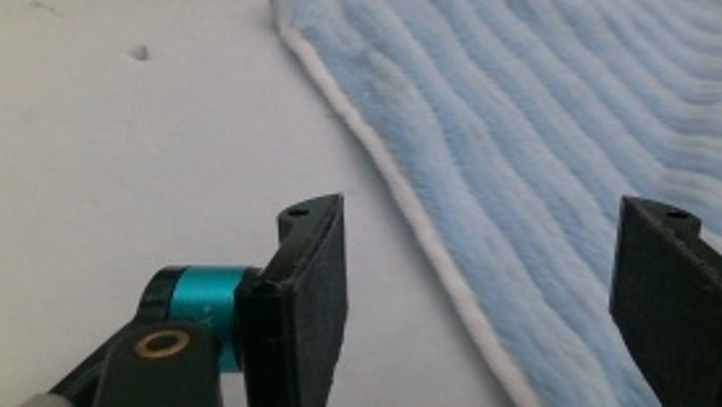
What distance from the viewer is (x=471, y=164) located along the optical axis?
177 mm

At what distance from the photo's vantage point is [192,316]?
7.8 cm

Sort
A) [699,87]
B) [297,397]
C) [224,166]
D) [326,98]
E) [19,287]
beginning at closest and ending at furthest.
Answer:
1. [297,397]
2. [19,287]
3. [224,166]
4. [326,98]
5. [699,87]

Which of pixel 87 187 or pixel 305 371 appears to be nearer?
pixel 305 371

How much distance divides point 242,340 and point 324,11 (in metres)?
0.16

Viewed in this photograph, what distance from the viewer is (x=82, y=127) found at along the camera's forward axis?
16.0 centimetres

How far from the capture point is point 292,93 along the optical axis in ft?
0.60

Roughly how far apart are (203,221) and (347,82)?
7.1 centimetres

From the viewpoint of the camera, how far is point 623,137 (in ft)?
0.66

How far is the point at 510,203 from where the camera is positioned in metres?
0.17

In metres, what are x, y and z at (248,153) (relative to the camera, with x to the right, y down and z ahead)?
(-0.031, -0.014, 0.164)

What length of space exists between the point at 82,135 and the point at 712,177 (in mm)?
205

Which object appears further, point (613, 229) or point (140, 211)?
point (613, 229)

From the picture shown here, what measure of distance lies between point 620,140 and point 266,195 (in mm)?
129

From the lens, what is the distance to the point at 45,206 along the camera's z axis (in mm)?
143

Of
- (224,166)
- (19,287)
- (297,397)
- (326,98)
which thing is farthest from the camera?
(326,98)

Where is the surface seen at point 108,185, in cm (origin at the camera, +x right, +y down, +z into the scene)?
(-6.2, -0.5, 15.0)

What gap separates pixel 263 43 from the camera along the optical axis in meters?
0.20

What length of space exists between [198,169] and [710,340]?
12.7cm

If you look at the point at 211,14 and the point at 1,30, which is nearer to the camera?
the point at 1,30

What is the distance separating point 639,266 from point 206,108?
12.7 centimetres

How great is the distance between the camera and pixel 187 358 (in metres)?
0.07

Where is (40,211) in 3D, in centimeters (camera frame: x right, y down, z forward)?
(-7.4, 0.2, 14.2)
